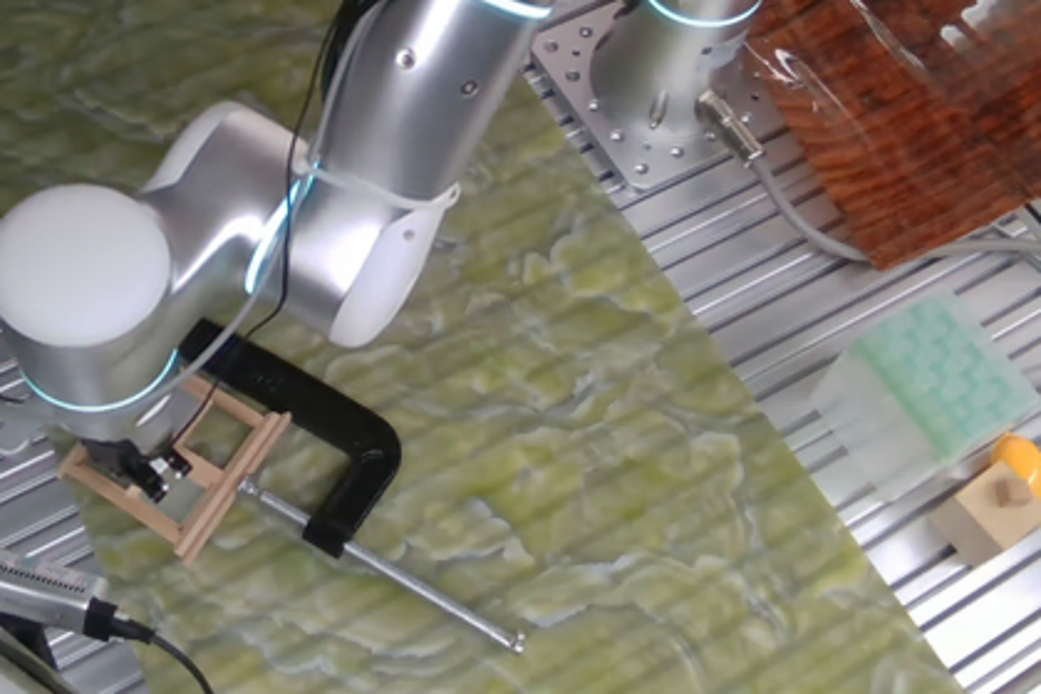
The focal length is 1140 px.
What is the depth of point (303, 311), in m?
0.684
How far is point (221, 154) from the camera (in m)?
0.669
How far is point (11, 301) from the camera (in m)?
0.570
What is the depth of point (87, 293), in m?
0.573
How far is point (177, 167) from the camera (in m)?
0.656
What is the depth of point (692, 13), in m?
1.073
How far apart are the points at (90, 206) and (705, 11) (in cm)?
68.2
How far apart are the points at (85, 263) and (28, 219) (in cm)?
3.8
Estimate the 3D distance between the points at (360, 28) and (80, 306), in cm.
21.0
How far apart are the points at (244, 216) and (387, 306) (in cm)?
9.8
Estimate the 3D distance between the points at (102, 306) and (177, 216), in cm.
8.0
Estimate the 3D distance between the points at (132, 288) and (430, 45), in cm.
19.9
